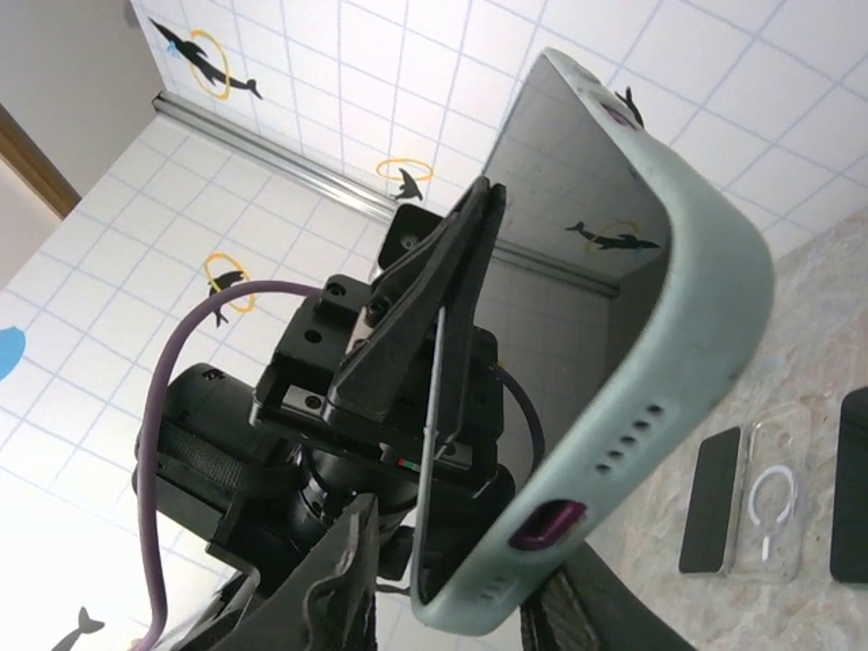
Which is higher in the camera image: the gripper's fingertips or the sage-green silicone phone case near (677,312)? In the camera image, the sage-green silicone phone case near (677,312) appears higher than the gripper's fingertips.
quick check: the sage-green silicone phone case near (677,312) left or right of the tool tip Right, no doubt.
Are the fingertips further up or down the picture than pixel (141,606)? The fingertips are further up in the picture.
